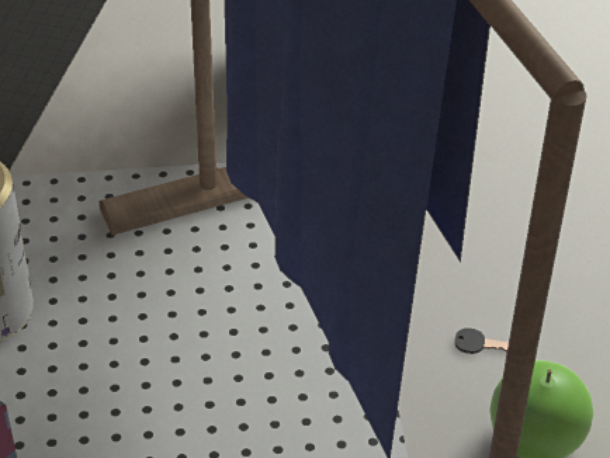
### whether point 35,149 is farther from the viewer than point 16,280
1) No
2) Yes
2

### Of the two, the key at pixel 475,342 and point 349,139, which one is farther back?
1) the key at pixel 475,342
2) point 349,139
1

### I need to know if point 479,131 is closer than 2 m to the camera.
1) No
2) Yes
2

